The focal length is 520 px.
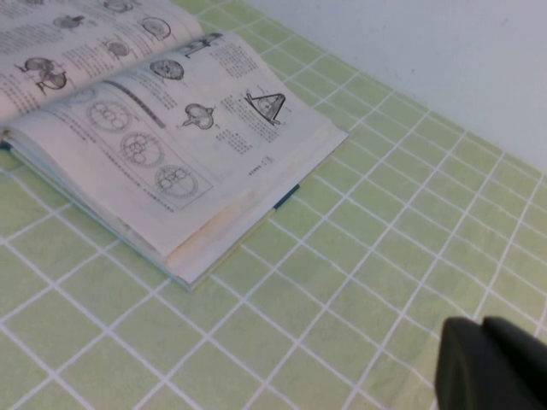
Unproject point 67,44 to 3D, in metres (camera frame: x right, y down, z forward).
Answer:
(-0.183, -0.154, 0.468)

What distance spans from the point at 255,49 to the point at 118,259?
13.82 inches

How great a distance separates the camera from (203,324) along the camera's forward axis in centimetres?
34.5

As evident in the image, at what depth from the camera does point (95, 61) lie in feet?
1.533

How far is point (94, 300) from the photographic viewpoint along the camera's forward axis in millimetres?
336

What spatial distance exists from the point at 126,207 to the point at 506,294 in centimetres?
31.9

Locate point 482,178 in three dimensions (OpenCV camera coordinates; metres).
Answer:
(0.224, -0.041, 0.554)

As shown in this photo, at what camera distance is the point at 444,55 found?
58.4 cm

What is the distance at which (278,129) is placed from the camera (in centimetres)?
50.1

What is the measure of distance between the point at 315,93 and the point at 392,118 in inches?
3.62

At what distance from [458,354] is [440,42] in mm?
548

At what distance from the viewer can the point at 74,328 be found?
0.320 meters

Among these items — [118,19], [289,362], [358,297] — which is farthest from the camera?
[118,19]

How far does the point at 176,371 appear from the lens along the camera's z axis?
1.045 ft

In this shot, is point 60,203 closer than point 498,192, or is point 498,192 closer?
point 60,203

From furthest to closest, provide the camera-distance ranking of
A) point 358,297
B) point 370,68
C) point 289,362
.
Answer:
point 370,68, point 358,297, point 289,362

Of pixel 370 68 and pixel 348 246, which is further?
pixel 370 68

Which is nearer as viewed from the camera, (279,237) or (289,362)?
(289,362)

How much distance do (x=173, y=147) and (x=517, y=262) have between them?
324mm

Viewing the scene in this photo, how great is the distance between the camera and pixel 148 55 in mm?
508

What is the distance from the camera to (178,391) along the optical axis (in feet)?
1.018

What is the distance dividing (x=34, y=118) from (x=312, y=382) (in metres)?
0.273

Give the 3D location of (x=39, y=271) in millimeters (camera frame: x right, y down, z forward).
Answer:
(-150, 35, 339)
